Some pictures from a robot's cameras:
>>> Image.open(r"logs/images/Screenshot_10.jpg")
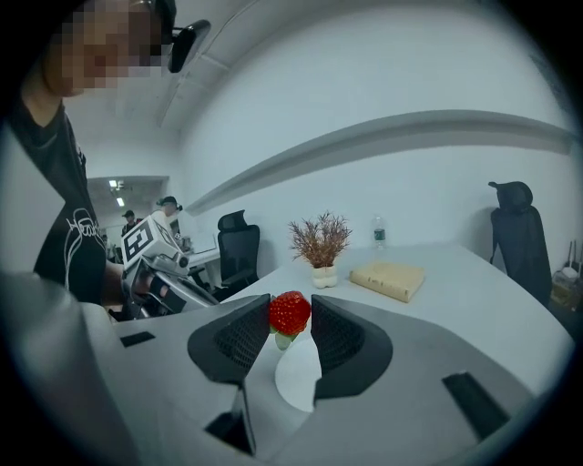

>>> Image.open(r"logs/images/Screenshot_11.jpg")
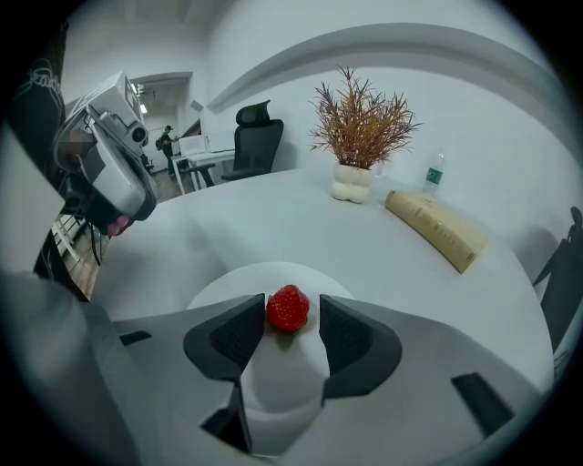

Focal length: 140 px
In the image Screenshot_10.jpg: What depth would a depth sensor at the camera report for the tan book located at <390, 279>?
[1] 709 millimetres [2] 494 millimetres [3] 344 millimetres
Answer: [3] 344 millimetres
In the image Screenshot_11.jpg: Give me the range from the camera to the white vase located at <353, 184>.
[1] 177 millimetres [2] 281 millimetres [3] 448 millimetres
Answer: [2] 281 millimetres
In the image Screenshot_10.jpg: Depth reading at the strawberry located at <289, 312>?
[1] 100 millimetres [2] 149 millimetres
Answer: [1] 100 millimetres
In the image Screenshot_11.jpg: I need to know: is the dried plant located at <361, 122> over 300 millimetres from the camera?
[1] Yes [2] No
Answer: [2] No
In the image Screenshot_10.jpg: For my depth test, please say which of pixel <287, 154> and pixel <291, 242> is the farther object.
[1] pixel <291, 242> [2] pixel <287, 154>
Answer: [1] pixel <291, 242>
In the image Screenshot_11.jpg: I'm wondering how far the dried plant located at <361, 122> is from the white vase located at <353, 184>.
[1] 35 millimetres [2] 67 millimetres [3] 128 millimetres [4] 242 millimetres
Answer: [3] 128 millimetres
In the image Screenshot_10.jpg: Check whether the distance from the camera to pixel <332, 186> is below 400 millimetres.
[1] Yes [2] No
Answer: [2] No
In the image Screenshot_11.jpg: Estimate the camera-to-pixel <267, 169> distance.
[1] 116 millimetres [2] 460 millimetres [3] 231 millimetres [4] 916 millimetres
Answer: [4] 916 millimetres
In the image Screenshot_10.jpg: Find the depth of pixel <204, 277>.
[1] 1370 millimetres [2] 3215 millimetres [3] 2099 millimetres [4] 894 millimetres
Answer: [3] 2099 millimetres
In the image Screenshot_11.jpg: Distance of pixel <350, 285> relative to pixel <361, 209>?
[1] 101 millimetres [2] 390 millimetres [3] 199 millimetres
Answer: [3] 199 millimetres
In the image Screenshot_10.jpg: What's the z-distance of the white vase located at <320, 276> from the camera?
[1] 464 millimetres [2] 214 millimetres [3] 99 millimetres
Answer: [1] 464 millimetres
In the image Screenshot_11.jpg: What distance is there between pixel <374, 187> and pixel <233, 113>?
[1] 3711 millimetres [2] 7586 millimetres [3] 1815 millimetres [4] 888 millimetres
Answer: [3] 1815 millimetres
